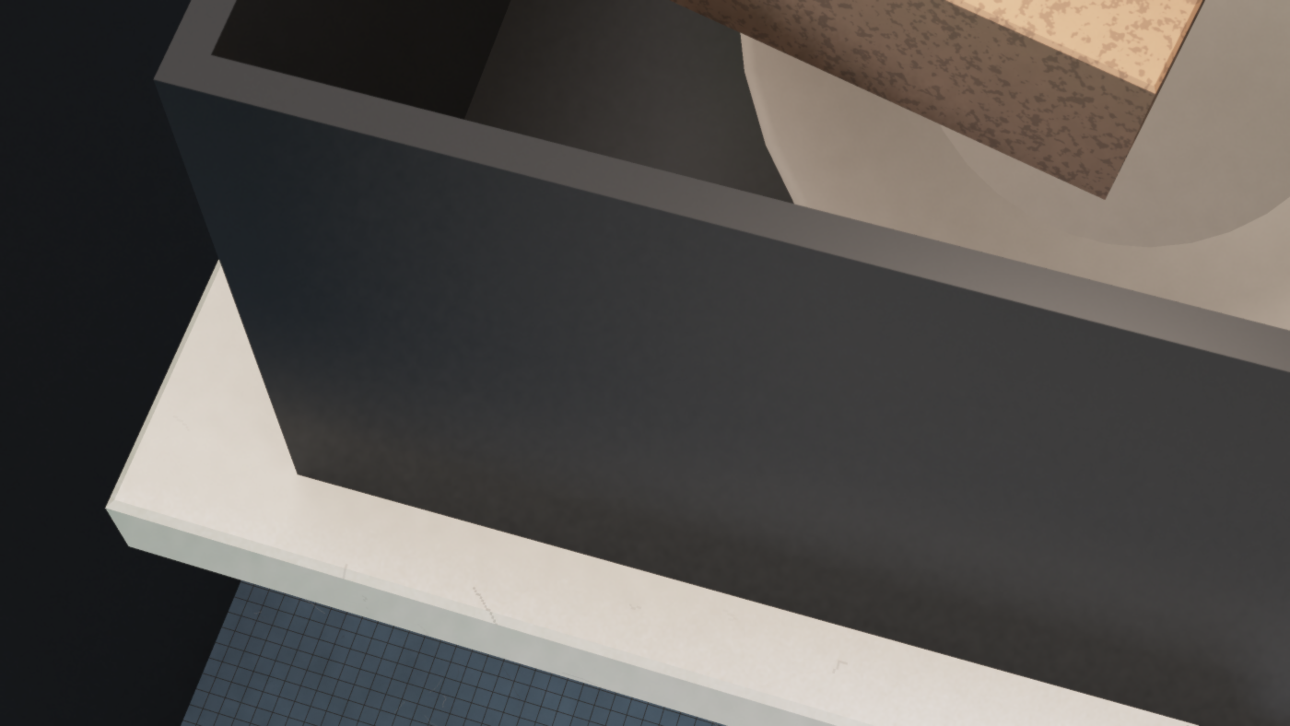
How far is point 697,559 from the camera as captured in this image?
0.46 meters

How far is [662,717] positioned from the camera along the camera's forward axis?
1434 mm

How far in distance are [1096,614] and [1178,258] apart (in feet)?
0.31

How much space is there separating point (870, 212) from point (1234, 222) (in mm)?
89

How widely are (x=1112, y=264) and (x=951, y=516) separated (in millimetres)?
97

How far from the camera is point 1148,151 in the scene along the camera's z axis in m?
0.47

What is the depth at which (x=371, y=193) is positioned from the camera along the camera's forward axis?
0.35 meters

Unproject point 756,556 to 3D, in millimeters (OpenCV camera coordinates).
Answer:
(25, 43, 449)

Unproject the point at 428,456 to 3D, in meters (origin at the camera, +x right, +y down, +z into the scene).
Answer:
(-0.049, 0.021, 0.452)

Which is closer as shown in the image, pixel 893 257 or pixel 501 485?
pixel 893 257

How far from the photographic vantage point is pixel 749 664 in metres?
0.47

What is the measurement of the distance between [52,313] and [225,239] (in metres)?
0.67

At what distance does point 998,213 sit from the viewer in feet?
1.52

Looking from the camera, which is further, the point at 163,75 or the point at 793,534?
the point at 793,534

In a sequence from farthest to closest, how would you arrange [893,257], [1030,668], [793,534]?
1. [1030,668]
2. [793,534]
3. [893,257]

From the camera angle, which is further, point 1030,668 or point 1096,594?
point 1030,668

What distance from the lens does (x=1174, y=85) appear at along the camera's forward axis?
0.47 m

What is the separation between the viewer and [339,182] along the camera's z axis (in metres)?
0.35

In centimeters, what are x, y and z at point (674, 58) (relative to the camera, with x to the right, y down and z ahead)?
(0.8, -8.2, 53.9)

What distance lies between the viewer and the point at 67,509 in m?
1.11

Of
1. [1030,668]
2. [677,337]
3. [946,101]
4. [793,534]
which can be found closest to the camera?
[677,337]

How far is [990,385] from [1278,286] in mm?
146

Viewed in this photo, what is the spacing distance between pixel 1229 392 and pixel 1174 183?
153mm
